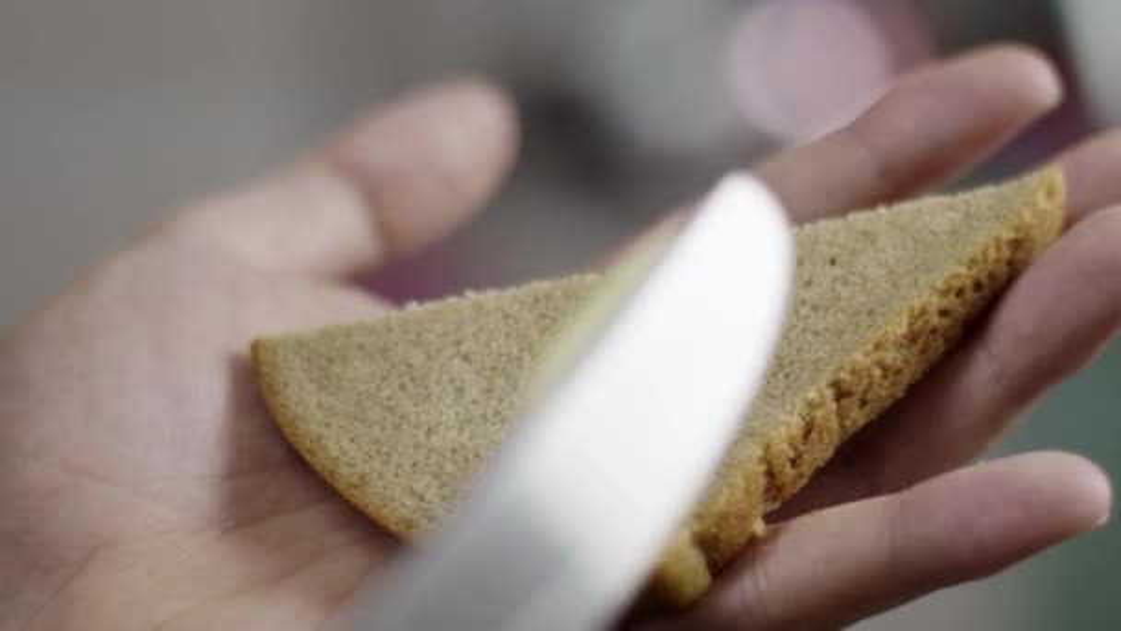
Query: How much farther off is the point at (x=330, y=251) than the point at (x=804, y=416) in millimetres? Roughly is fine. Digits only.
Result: 96
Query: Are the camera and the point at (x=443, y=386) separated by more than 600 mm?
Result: no
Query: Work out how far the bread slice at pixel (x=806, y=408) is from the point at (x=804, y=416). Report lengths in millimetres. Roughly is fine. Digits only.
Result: 1
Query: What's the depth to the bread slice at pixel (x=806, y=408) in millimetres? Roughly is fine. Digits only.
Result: 302
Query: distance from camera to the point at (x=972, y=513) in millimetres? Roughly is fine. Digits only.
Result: 272
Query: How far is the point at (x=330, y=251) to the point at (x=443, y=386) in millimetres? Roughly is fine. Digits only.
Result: 77
